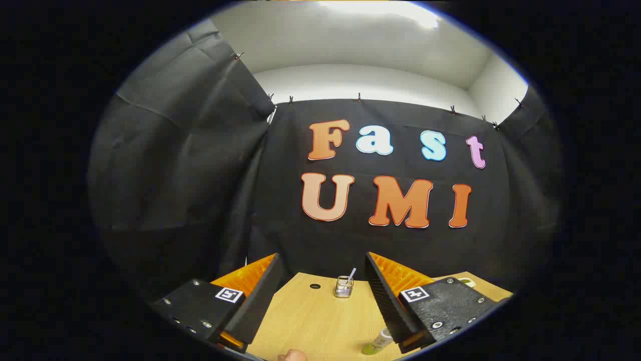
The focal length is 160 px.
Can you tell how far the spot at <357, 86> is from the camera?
50.6 inches
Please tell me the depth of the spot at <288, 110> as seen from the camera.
44.4 inches
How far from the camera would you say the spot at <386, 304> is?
2.9 inches
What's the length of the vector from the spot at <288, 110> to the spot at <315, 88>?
20.7 inches
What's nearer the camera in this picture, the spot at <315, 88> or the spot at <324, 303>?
the spot at <324, 303>
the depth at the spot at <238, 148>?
30.4 inches
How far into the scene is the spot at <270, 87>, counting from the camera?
57.7 inches
